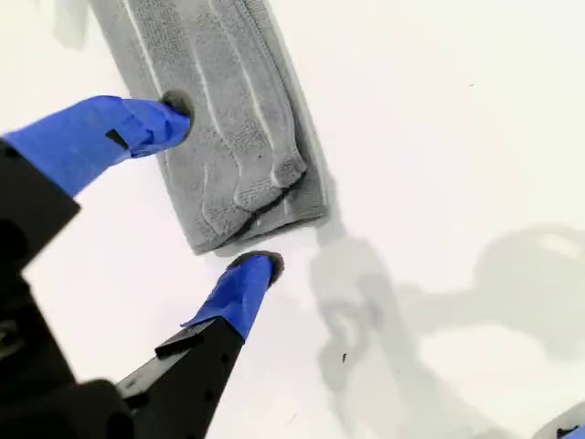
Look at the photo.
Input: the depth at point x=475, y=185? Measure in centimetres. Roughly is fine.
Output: Maybe 14 cm.
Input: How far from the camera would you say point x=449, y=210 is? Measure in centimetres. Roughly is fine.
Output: Approximately 14 cm.
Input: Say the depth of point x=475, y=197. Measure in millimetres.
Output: 140 mm from the camera.
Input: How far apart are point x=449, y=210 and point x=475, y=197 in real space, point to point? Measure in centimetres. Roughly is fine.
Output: Roughly 1 cm in a straight line.
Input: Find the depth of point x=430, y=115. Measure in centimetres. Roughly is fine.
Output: The depth is 14 cm.
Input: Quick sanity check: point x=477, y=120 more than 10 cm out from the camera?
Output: yes
